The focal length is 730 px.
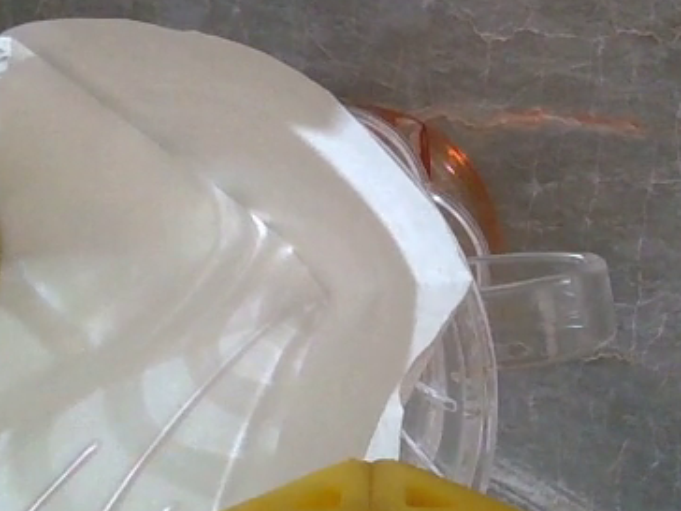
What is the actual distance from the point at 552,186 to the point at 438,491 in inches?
7.68

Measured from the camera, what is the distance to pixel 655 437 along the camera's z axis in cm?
26.2

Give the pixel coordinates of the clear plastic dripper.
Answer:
(537,307)

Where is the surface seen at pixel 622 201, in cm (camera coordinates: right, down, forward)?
(10.0, -1.9, 25.3)

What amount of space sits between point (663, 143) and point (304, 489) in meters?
0.212

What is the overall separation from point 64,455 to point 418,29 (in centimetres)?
18.9

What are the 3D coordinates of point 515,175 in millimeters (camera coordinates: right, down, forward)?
(63, -29, 261)

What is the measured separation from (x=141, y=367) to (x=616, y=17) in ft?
0.651

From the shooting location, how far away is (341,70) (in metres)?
0.271

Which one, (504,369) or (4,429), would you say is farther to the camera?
(504,369)

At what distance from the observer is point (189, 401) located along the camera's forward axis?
0.143m

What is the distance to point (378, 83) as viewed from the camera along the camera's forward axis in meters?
0.268

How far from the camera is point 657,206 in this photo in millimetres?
251

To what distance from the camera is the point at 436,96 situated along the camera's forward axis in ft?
0.866

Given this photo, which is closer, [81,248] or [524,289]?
[81,248]

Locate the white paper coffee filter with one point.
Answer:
[144,266]

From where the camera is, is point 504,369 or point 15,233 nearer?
point 15,233

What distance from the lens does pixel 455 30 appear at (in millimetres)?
259

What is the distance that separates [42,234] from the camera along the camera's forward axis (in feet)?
0.420
